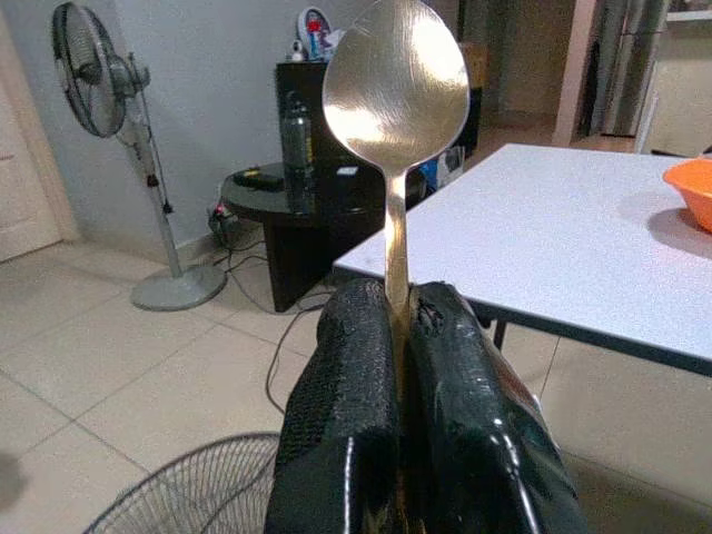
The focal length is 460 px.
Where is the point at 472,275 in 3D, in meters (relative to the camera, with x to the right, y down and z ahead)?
(0.111, 0.010, 0.466)

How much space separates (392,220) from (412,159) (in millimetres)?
16

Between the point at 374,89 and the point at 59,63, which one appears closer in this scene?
the point at 374,89

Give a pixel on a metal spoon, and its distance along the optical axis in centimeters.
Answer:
[394, 78], 11.8 centimeters

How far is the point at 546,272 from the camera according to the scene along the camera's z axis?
18.43 inches

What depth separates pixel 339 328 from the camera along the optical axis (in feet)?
0.245

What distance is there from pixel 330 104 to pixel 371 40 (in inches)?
0.76

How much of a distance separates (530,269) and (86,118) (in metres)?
1.429

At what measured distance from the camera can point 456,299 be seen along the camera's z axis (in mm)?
85

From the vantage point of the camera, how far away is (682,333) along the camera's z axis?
366 millimetres

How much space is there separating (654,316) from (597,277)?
0.072 meters

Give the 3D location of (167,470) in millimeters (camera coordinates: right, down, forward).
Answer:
(-203, 212, 471)

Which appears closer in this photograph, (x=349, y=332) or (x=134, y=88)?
(x=349, y=332)

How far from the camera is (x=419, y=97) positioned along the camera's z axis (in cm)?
11.5

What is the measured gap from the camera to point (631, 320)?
38.3 centimetres

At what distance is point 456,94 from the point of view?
0.377 feet

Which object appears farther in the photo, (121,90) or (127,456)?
(121,90)

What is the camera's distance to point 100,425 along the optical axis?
1.152 meters
